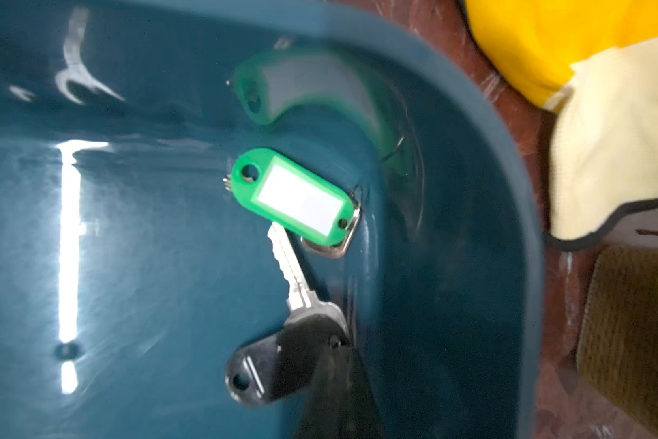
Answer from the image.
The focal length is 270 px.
Is the breadth of the green tag smaller than 9 millimetres?
no
Estimate the actual length of the green tag. I need it in mm. No need to be exact. Number only.
49
what's the real distance the silver blade seen at (289, 269) to the green tag seen at (300, 196)
I need it in mm. No need to be exact. Number only.
27
